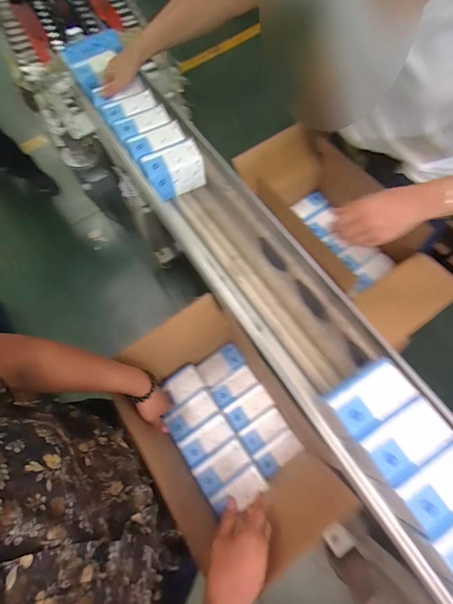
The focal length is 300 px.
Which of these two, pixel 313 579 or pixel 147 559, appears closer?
pixel 147 559

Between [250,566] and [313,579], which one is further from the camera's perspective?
[313,579]

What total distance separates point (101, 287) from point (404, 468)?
1.592 meters

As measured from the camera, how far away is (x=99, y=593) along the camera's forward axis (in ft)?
0.782

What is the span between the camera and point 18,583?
19.8cm

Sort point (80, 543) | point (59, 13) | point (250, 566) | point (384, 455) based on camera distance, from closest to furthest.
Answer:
point (80, 543), point (250, 566), point (384, 455), point (59, 13)

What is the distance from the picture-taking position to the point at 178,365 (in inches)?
27.99

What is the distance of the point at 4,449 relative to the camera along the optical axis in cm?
23.8

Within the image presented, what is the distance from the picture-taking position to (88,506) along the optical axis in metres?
0.274

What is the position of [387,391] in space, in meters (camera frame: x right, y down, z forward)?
(0.240, 0.134, 0.452)

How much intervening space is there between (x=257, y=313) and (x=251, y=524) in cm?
34.3

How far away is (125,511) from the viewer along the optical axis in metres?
0.340

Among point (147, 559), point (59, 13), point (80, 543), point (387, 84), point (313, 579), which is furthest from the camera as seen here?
point (59, 13)

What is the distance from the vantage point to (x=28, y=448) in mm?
251

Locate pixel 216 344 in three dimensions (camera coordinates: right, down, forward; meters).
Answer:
(-0.024, 0.100, 0.719)

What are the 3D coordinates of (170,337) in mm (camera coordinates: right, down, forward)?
(-109, 69, 593)

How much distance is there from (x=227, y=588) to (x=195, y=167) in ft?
2.307

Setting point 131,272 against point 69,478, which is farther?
point 131,272

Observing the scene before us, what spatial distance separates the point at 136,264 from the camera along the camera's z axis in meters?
1.647

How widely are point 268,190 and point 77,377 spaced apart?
2.107 feet

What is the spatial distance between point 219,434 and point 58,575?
1.582ft

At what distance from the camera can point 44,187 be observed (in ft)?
5.784

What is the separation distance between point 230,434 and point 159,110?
0.774 m
